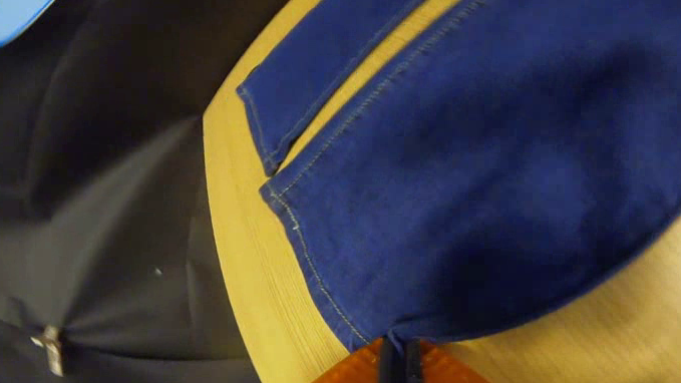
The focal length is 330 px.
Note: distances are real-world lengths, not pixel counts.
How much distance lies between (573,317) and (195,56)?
58.4cm

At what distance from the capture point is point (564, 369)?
94mm

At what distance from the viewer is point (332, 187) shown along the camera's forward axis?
21.6cm

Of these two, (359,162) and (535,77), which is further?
(359,162)

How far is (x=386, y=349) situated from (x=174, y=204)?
62.0 centimetres

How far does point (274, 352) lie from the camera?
234mm

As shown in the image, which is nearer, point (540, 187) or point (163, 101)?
point (540, 187)

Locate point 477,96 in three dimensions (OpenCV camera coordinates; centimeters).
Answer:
(6.9, -5.7, 15.1)

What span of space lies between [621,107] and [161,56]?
0.542 meters

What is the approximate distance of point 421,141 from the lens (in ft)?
0.565

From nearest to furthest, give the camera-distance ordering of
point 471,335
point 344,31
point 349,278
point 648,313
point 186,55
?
point 648,313 < point 471,335 < point 349,278 < point 344,31 < point 186,55

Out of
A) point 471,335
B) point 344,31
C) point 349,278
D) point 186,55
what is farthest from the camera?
point 186,55

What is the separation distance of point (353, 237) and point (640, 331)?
0.530 ft

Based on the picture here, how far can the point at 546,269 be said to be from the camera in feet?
0.357

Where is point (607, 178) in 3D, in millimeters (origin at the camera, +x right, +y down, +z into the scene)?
(103, -7, 96)

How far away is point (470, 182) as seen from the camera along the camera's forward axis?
0.142m

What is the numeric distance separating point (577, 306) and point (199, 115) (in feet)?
2.096

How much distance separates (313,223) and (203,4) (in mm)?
422

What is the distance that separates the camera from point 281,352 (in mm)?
227

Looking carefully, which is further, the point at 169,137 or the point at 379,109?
the point at 169,137

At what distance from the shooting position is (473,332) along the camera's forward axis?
0.126 m

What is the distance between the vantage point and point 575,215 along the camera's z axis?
10.4cm

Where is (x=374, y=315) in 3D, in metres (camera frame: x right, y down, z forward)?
(0.016, 0.077, 0.165)
